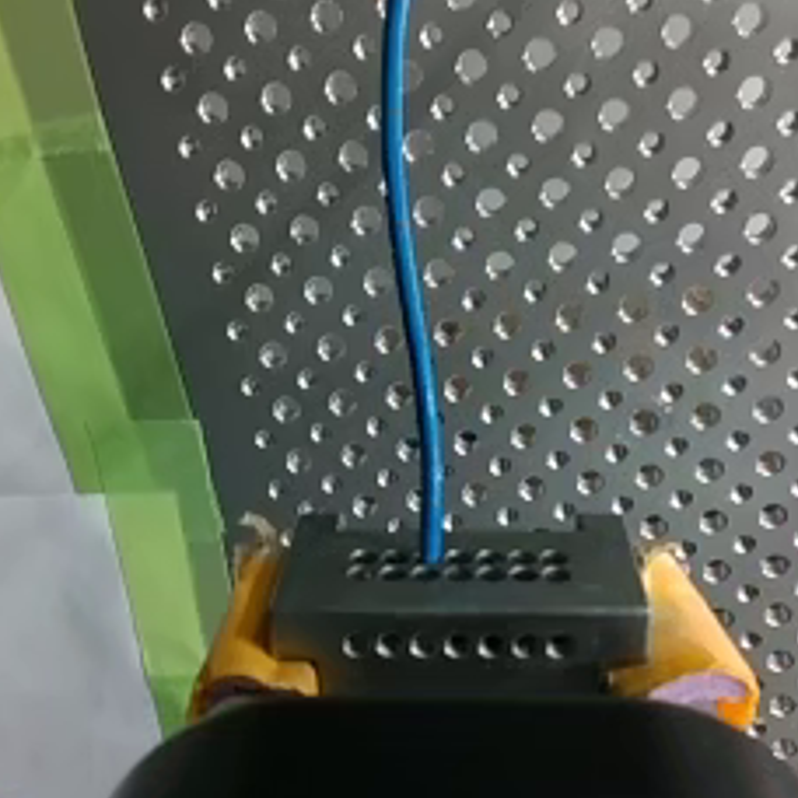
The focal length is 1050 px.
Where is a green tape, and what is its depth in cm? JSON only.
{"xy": [1, 40], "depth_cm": 31.9}
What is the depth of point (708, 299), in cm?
33.5
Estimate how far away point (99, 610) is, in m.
0.404
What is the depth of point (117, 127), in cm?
32.7
